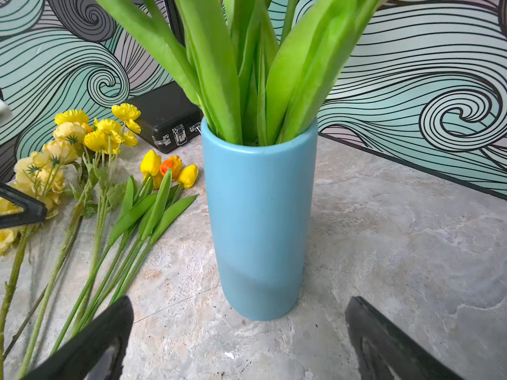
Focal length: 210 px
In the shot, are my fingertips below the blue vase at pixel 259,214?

Yes.

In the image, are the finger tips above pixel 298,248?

No.

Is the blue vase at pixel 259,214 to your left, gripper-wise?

no

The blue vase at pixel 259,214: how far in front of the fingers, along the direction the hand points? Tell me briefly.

The axial distance from the jaws to the blue vase at pixel 259,214 is 59 mm.

